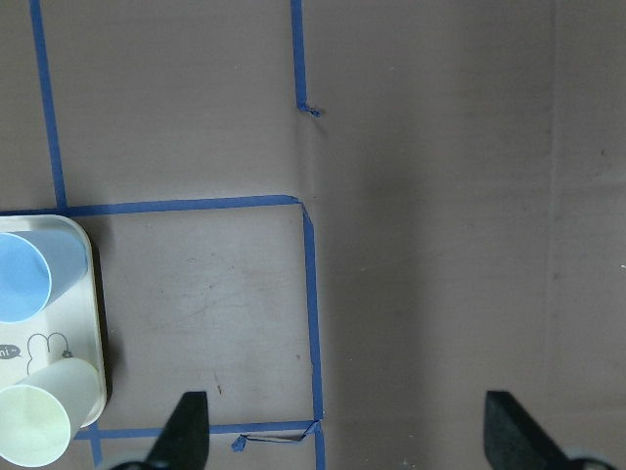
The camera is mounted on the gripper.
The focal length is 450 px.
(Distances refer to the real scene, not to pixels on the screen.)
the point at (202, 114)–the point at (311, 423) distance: 334 mm
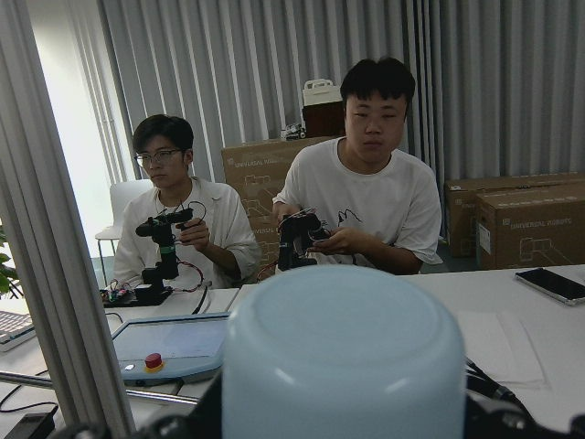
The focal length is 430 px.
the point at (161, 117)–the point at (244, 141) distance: 1908 mm
